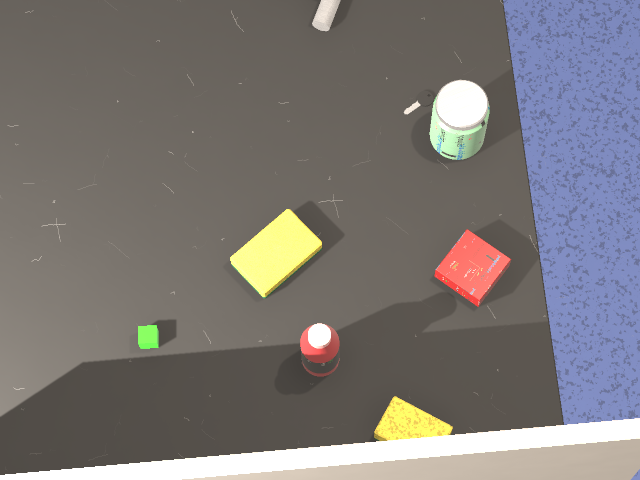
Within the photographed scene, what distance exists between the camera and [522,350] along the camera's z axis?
7.077ft

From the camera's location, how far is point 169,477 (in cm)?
155.7

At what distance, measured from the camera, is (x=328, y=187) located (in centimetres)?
224.3

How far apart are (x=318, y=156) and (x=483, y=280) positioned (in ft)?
0.982

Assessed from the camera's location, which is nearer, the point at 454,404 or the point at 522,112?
the point at 454,404

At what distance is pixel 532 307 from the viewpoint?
7.145 feet

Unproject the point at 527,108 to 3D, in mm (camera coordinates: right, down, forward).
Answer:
(403, -255, 3098)

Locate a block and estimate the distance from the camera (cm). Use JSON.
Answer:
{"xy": [148, 336], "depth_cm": 214.5}

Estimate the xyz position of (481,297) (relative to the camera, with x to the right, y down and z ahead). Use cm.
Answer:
(21.8, 7.8, 215.2)

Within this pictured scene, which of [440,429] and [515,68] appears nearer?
[440,429]

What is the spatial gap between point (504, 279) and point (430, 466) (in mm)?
631

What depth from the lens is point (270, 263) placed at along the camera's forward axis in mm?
2178

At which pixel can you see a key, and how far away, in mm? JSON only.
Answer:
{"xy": [420, 101], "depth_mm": 2283}

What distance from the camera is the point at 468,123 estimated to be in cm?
215.2

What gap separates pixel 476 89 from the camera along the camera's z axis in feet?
7.116

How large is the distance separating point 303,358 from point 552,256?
100.1cm

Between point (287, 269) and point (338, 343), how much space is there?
149mm

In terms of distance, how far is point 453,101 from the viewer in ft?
7.097

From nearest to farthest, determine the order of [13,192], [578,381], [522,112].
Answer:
[13,192] → [578,381] → [522,112]
